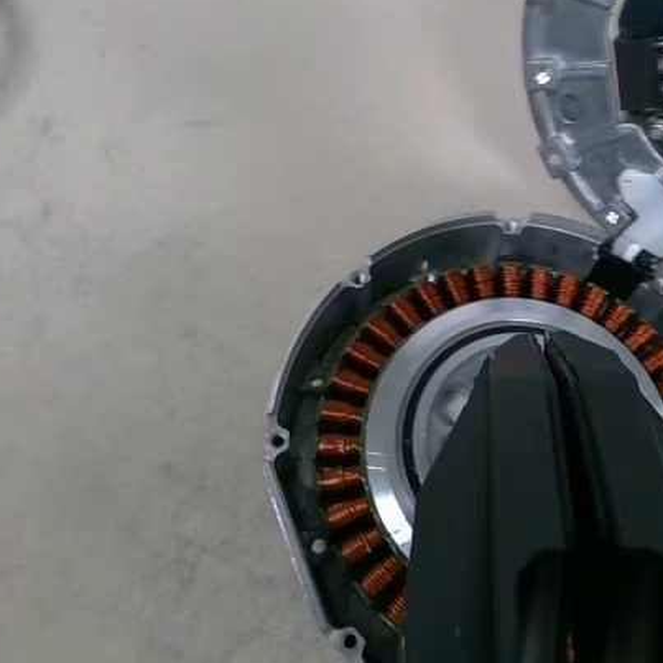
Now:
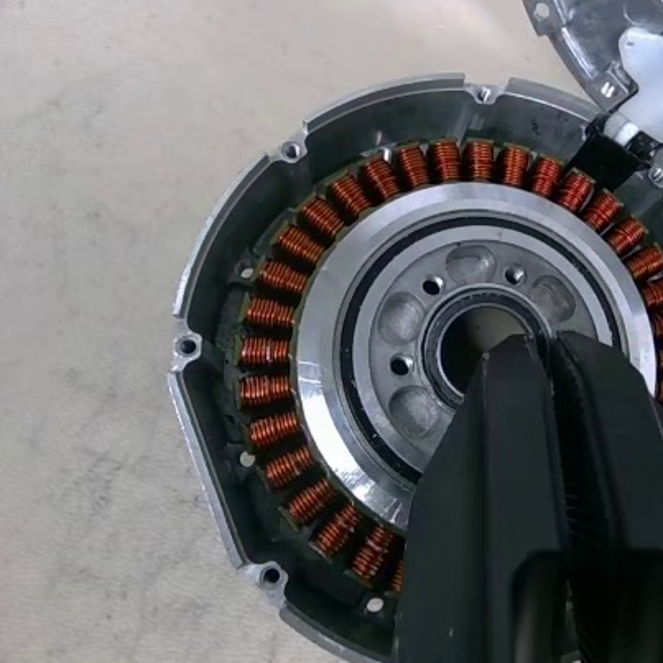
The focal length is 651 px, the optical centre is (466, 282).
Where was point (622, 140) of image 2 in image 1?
[629, 257]
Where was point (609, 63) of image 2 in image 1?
[612, 197]
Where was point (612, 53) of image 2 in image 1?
[614, 189]
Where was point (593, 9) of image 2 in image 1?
[595, 156]
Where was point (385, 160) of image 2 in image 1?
[432, 283]
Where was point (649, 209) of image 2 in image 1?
[656, 314]
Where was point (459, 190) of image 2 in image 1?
[495, 304]
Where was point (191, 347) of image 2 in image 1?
[280, 441]
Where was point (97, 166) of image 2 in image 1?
[193, 293]
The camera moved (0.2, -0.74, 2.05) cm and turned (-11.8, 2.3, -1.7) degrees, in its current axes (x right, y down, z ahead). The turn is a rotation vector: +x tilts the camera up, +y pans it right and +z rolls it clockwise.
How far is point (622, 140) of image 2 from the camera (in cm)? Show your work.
Same point in image 1: (629, 257)
Lens distortion: small
With the camera's turn undone = (629, 257) rotated by (11.8, -2.3, 1.7) degrees = (608, 125)
Parallax in y = 125 - 140 = -15 px
Pixels from centre = 125 - 282 = -157 px
Depth = (focal length * move down - pixels from centre * move ahead) / parallax = (651 * (-0.74) - (-157) * 2.05) / (-15) = (-481.74 - (-321.85)) / (-15) = -159.89 / (-15) = 10.7 cm
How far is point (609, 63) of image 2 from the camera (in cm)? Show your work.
Same point in image 1: (612, 197)
Lens distortion: small
With the camera's turn undone = (612, 197) rotated by (11.8, -2.3, 1.7) degrees = (596, 60)
Parallax in x = 596 - 609 = -13 px
Pixels from centre = 596 - 466 = 130 px
Depth = (focal length * move right - pixels from centre * move ahead) / parallax = (651 * 0.2 - 130 * 2.05) / (-13) = (130.2 - 266.5) / (-13) = -136.3 / (-13) = 10.5 cm
